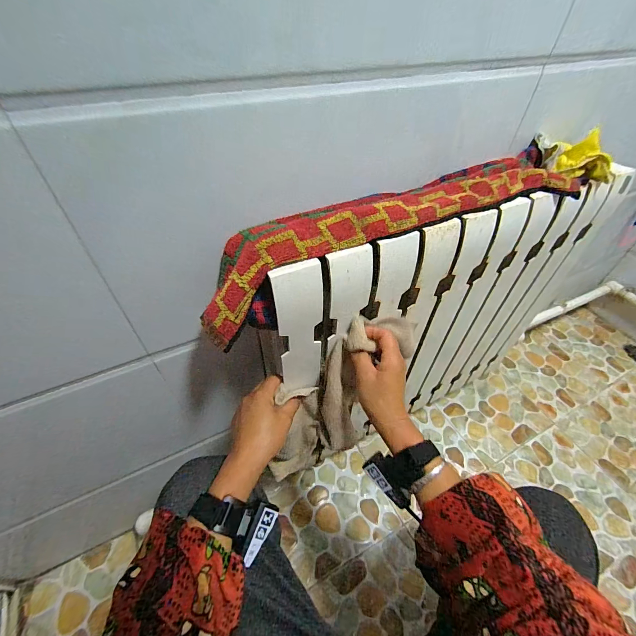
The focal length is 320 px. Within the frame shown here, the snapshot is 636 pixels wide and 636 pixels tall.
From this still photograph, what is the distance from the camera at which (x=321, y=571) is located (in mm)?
730

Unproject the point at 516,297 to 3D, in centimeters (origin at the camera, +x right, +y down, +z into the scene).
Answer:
(40.3, -4.2, 65.3)

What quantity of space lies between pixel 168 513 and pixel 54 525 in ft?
2.506

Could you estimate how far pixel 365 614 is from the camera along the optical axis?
27.24 inches

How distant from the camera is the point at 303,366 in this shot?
451 millimetres

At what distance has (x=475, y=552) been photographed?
0.319 meters

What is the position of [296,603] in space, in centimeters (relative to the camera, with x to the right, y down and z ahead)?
(-2.6, 35.9, 40.3)

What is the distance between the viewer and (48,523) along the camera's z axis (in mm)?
797

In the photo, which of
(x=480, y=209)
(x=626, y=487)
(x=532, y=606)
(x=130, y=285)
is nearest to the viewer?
(x=532, y=606)

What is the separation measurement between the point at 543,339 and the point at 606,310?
0.941 feet

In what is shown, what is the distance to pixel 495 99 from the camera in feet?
1.412

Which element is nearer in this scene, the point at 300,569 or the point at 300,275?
the point at 300,275

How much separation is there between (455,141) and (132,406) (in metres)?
0.977

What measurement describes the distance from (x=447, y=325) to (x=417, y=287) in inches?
6.87

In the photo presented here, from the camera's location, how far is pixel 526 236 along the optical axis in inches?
20.08

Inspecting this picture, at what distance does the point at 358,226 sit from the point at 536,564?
0.378 meters

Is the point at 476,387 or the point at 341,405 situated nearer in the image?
the point at 341,405

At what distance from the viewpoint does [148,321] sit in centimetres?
41.6

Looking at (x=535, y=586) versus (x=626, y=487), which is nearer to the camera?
(x=535, y=586)

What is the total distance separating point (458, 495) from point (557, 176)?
18.32 inches

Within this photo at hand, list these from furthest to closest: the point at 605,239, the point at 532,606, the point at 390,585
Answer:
the point at 605,239 > the point at 390,585 > the point at 532,606

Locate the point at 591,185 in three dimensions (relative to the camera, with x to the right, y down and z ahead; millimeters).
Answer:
(441, -213, 518)

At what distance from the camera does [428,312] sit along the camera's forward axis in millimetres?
518
